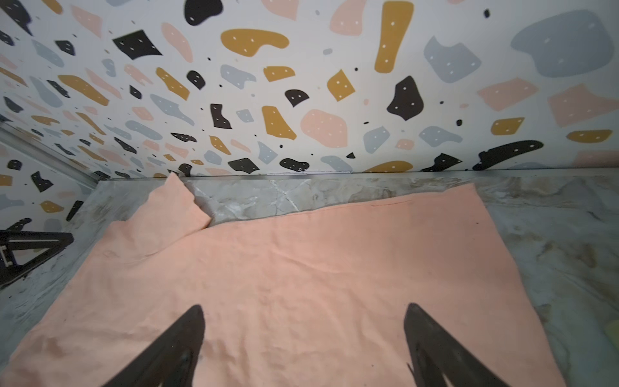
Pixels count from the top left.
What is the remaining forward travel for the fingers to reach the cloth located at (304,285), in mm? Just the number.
104

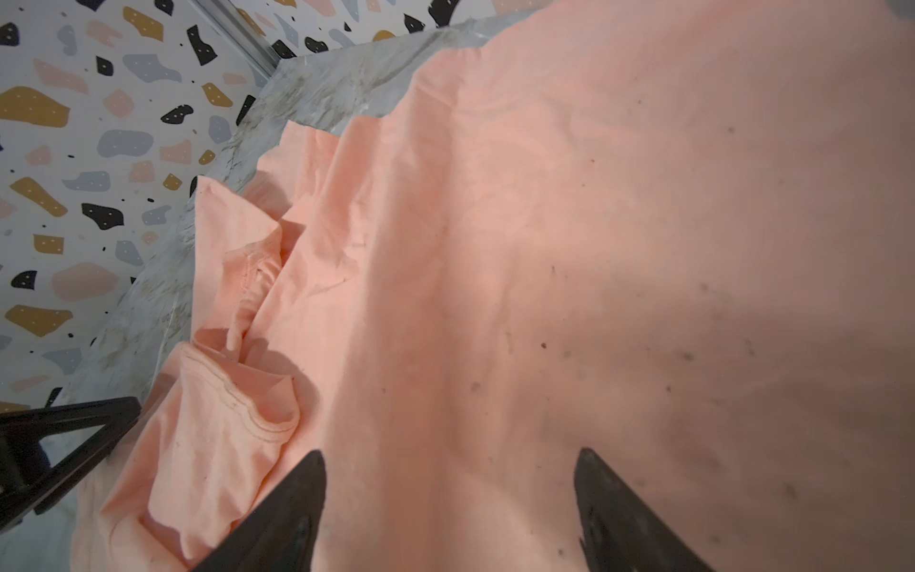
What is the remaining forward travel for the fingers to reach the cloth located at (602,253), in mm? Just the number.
77

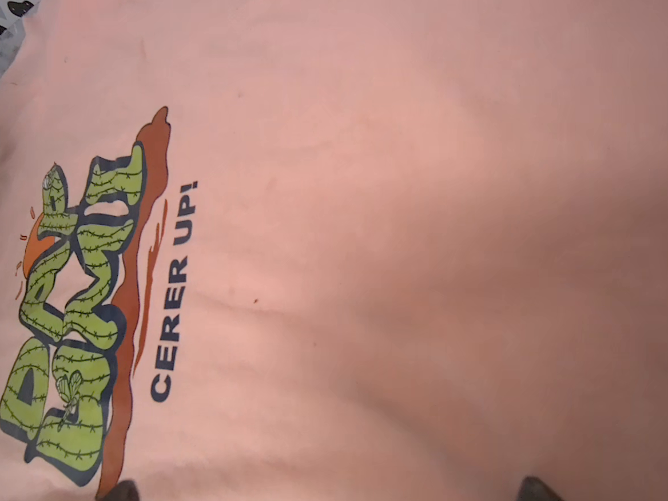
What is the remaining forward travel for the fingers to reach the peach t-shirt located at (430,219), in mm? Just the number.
57

